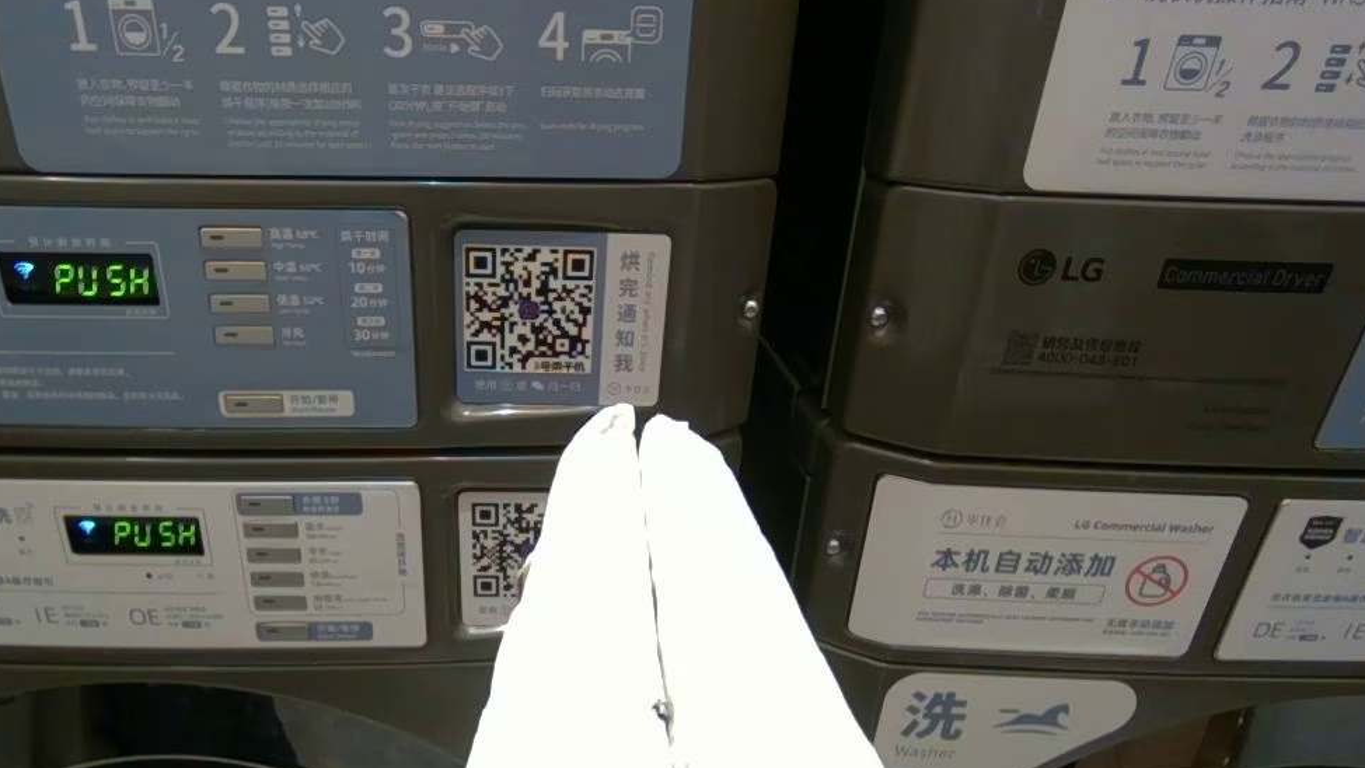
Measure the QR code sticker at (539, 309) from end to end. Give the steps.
Actual size ≈ 6.2 cm
Edges: (465, 307), (596, 311)
Size in the image = √((596 - 465)² + (311 - 307)²) = 131 px
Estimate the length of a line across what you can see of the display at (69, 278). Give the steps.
Actual size ≈ 7.0 cm
Edges: (0, 278), (156, 278)
Size in the image = 156 - 0 = 156 px
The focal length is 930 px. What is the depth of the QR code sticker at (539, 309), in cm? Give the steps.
Distance = focal length × actual size / size in the image = 930 × 6.2 / 131 = 44.0 cm
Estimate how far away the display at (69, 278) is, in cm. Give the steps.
Distance = focal length × actual size / size in the image = 930 × 7.0 / 156 = 41.7 cm
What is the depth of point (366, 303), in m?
0.43
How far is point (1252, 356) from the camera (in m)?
0.45
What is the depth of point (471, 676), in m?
0.54
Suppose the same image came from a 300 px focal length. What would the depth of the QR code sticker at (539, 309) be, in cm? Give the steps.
Distance = focal length × actual size / size in the image = 300 × 6.2 / 131 = 14.2 cm
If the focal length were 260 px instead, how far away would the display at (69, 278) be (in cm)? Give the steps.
Distance = focal length × actual size / size in the image = 260 × 7.0 / 156 = 11.7 cm
